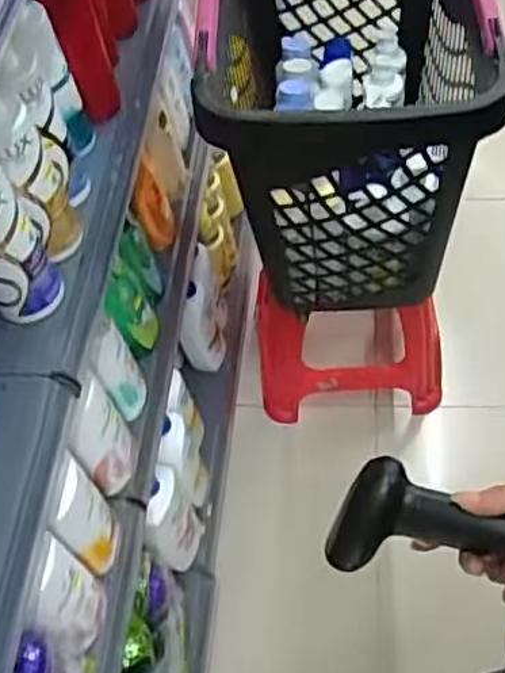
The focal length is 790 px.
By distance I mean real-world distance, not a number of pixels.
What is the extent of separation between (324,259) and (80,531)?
1.573 ft

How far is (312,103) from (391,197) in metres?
0.275

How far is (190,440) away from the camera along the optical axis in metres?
1.314

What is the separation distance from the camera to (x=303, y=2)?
1.296 m

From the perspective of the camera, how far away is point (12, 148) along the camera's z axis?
2.582 ft

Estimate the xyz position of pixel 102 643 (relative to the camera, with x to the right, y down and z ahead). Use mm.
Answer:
(-184, 381, 1012)

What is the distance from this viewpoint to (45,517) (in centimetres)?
88.7

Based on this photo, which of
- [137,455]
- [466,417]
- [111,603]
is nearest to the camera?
[111,603]

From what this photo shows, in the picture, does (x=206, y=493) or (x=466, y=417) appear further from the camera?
(x=466, y=417)

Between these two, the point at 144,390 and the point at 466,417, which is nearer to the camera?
the point at 144,390

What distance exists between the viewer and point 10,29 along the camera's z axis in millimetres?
785

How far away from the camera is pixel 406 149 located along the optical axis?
3.039 ft

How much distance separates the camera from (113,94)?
101.1 cm

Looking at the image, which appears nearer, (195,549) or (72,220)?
(72,220)

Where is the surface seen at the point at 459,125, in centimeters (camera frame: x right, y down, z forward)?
(24.2, -24.7, 90.1)

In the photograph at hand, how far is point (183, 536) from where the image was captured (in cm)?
128.5

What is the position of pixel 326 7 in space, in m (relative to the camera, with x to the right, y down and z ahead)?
(0.126, -0.554, 1.314)

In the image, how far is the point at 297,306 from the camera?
1234mm

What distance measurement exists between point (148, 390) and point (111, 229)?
10.29 inches

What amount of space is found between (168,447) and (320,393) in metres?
0.408

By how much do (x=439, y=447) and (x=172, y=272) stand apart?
70.8cm

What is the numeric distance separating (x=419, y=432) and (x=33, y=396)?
39.57 inches

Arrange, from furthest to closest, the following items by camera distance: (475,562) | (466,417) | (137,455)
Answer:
1. (466,417)
2. (137,455)
3. (475,562)
